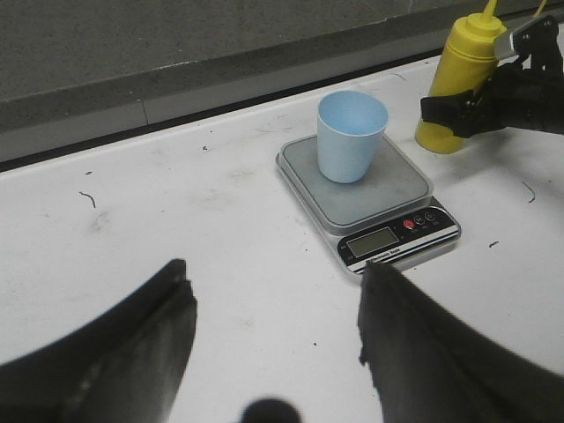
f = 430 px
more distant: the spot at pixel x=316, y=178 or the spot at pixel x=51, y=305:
the spot at pixel x=316, y=178
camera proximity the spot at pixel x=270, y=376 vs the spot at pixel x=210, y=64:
the spot at pixel x=270, y=376
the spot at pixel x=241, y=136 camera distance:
60.1 centimeters
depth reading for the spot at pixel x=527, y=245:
48.9 centimeters
